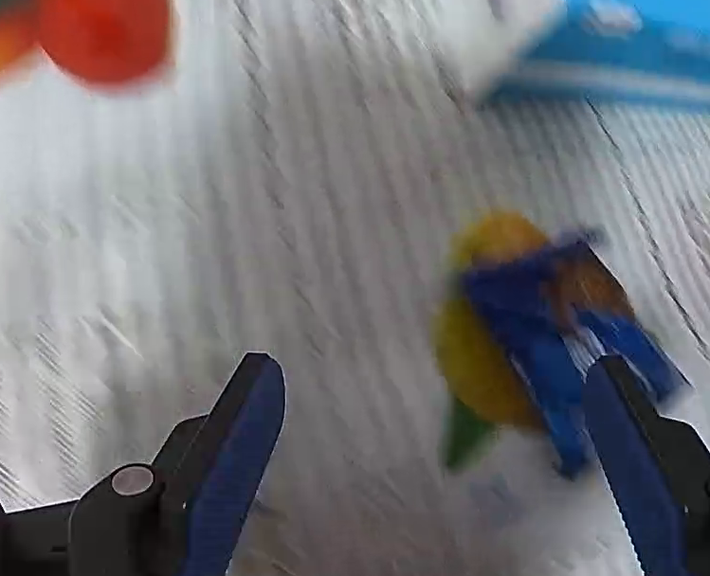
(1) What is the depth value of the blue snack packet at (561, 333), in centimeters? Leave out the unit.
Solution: 15
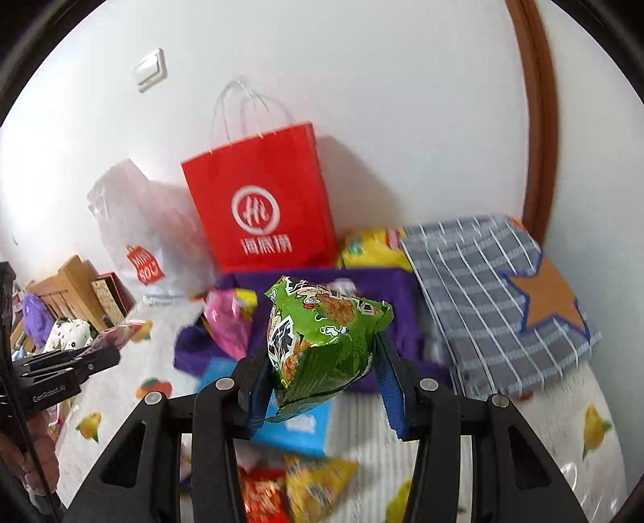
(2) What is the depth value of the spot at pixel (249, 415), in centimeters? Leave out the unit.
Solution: 7
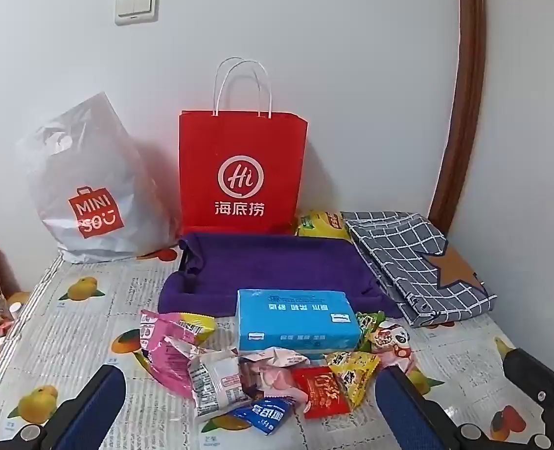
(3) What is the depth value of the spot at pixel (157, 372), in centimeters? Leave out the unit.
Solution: 29
